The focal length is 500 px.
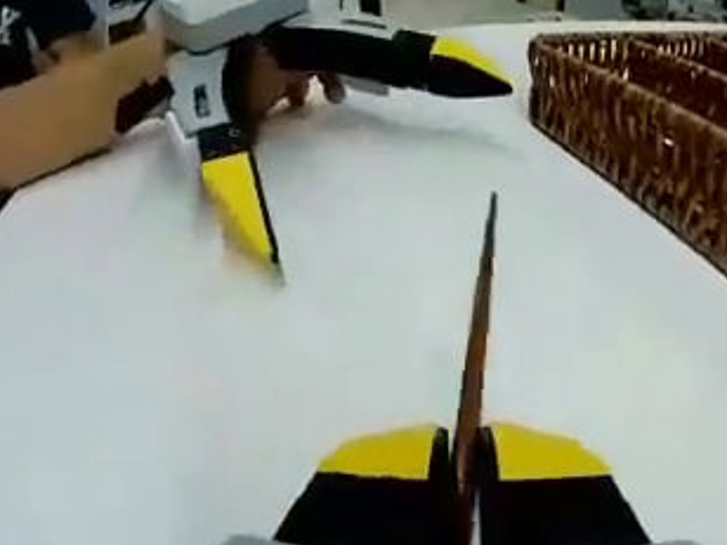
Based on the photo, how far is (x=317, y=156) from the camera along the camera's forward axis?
279 millimetres

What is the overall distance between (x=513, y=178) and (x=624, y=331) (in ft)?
0.371

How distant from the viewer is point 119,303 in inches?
7.35

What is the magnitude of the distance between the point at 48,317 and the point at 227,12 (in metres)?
0.164

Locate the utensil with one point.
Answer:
(477, 303)

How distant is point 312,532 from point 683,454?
10.1 centimetres

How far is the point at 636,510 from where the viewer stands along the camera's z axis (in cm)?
10.1

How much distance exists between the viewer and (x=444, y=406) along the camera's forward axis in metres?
0.138

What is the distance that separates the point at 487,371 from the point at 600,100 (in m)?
0.150

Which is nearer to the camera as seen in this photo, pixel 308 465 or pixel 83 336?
pixel 308 465

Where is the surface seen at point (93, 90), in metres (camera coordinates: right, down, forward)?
(-0.192, -0.114, 0.291)

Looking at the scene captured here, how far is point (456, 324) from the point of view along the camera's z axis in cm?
16.4

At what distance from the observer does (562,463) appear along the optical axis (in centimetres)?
8.8

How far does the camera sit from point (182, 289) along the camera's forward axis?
19.2 cm

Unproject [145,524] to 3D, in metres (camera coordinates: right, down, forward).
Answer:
(-0.061, 0.069, 0.113)

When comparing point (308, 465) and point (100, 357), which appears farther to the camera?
point (100, 357)

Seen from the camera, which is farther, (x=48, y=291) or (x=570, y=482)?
(x=48, y=291)

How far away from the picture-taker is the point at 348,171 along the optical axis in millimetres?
259
